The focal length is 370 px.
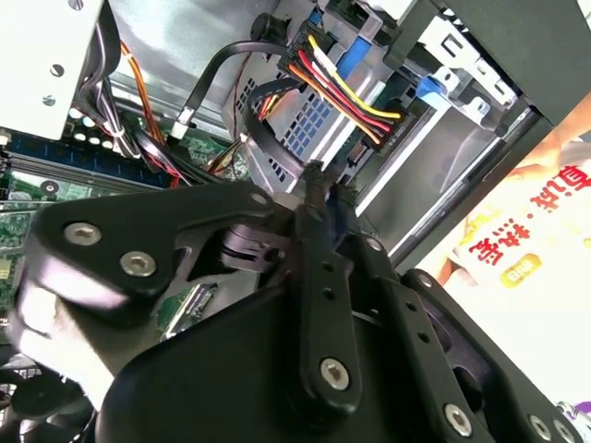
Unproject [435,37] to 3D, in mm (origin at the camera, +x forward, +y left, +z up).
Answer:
(140, -55, 70)

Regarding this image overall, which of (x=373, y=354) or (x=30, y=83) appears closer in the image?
(x=373, y=354)

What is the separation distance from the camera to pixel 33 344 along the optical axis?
0.075 m

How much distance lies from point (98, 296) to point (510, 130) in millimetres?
216

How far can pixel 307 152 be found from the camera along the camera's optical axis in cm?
20.3

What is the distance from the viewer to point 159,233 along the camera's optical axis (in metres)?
0.081

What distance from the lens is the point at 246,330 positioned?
7.4 centimetres

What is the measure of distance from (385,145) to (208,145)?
0.182 m

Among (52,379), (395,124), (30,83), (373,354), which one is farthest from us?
(52,379)

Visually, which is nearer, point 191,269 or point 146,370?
point 146,370

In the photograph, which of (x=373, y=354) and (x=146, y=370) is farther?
(x=373, y=354)

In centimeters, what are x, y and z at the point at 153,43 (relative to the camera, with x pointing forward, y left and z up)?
(25.6, 9.9, 12.4)

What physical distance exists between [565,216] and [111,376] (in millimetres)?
757

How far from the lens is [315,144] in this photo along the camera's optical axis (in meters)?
0.200

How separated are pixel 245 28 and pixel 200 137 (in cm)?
9.2

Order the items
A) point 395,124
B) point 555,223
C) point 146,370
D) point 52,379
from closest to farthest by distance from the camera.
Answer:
point 146,370 < point 395,124 < point 52,379 < point 555,223

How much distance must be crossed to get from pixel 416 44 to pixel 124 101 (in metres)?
0.216

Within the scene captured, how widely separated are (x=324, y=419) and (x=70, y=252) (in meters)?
0.054

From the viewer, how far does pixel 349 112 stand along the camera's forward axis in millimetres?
166

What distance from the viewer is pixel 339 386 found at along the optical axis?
0.204 feet

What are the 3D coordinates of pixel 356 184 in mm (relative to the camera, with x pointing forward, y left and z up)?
(204, -35, 20)

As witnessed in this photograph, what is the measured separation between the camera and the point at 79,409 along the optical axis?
306 millimetres

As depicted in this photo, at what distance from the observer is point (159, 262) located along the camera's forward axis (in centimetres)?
7.4
